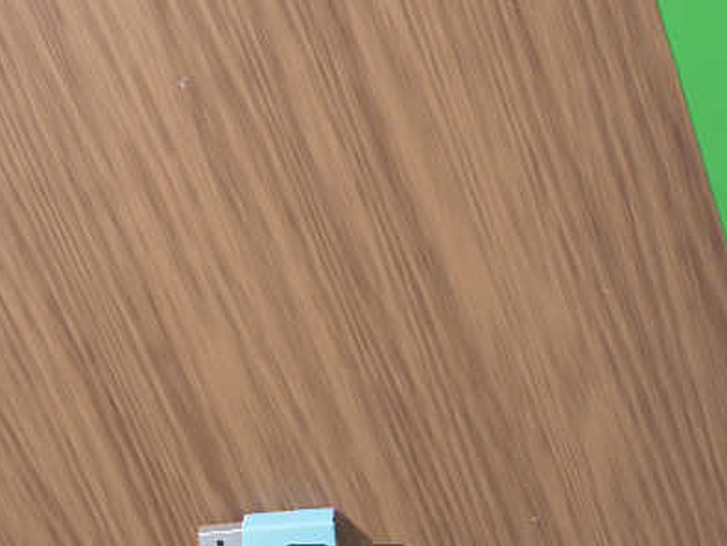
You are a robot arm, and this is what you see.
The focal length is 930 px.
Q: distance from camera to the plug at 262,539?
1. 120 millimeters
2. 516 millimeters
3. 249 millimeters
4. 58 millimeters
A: 3. 249 millimeters
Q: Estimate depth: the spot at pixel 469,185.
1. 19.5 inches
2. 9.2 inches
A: 2. 9.2 inches
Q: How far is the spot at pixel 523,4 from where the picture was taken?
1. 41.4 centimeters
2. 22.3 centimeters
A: 2. 22.3 centimeters
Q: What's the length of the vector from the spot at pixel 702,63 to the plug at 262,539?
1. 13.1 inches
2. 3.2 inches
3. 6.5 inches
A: 3. 6.5 inches
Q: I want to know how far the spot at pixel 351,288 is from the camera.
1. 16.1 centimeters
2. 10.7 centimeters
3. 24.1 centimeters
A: 3. 24.1 centimeters
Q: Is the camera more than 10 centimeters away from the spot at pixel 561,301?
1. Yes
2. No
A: 1. Yes
